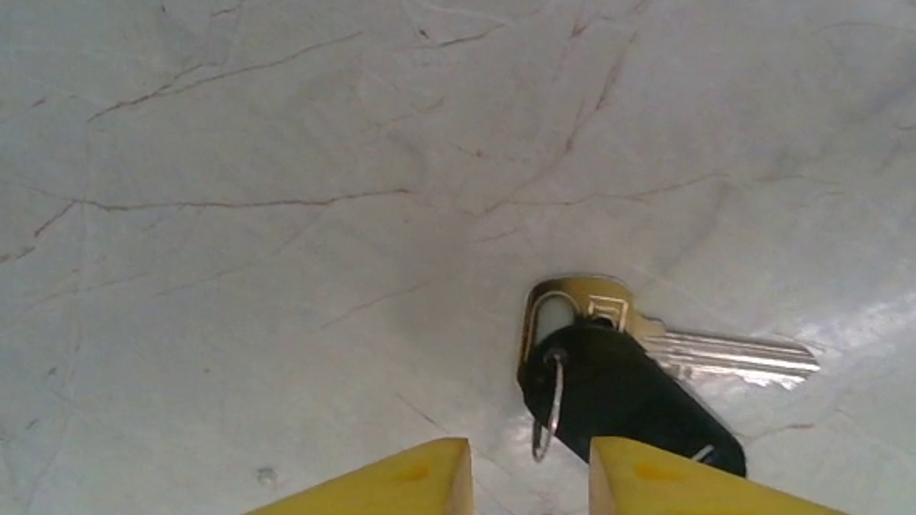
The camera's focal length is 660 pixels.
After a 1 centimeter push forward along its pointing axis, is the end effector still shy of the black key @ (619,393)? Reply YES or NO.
YES
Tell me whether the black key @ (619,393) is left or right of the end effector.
right
